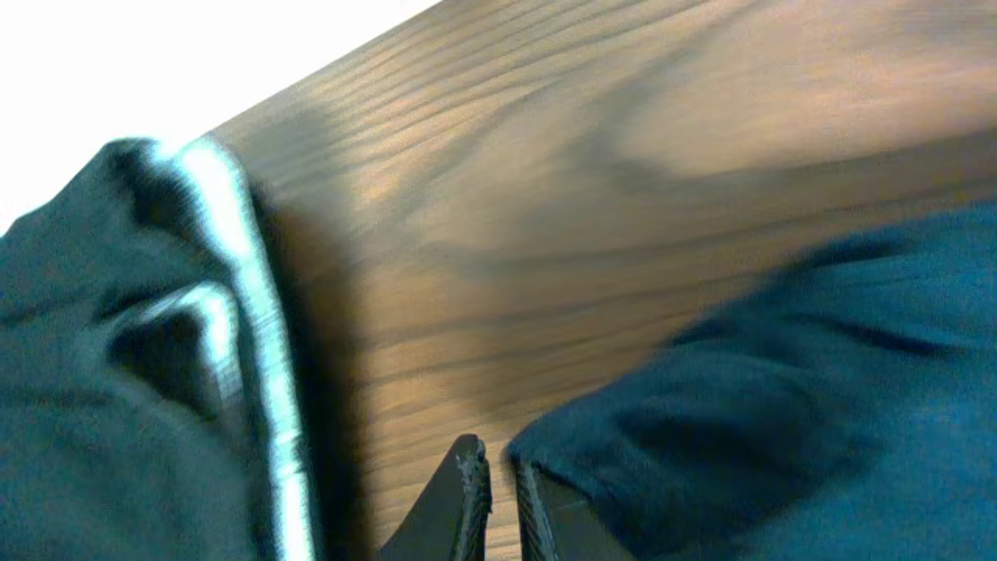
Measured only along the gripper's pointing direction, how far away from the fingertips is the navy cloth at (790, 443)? Approx. 3.2 cm.
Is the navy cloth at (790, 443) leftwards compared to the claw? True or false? False.
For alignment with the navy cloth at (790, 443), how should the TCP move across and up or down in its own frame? 7.9 cm right, 2.7 cm down.
